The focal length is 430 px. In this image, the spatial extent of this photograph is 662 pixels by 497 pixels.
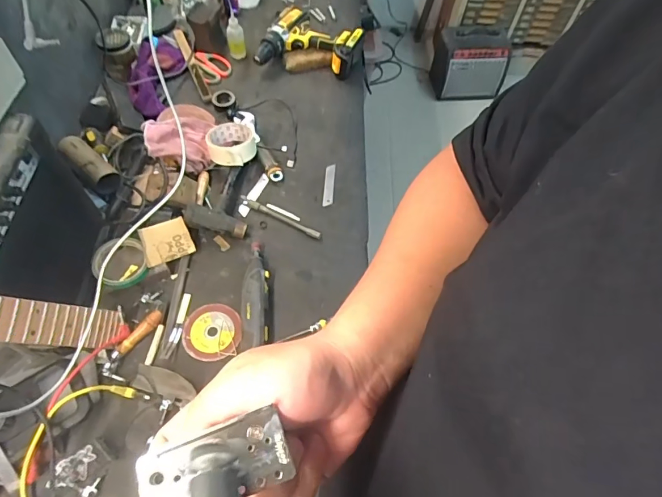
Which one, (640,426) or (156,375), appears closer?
(640,426)

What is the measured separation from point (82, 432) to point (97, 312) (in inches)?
6.72

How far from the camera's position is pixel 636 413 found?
0.524ft

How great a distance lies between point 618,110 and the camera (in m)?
0.191

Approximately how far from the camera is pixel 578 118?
0.730 feet

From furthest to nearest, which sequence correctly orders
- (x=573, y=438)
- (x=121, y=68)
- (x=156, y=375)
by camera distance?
(x=121, y=68), (x=156, y=375), (x=573, y=438)

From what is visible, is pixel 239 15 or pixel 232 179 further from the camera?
pixel 239 15

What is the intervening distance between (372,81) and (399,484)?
211.5cm

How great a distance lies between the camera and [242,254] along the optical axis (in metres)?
0.765

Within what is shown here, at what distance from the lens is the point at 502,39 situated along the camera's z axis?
197.7 cm

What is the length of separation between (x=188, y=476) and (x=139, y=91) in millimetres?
853

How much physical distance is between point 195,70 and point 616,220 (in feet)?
3.220

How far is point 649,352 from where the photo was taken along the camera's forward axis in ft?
0.522

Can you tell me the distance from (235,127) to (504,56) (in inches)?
61.56

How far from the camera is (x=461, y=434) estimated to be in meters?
0.233

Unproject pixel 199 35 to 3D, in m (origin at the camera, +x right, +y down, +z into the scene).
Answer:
(-0.295, -0.477, 0.965)

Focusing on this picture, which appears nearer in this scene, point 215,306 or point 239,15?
point 215,306

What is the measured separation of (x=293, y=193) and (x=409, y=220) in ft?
1.635

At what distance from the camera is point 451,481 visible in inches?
9.31

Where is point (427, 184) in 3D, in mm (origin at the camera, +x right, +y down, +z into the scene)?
(86, -58, 383)

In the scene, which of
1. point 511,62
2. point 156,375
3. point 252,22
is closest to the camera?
point 156,375

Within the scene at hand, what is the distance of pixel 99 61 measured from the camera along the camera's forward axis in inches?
35.85

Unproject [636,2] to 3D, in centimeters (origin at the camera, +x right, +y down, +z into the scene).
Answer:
(14.1, -11.3, 19.8)
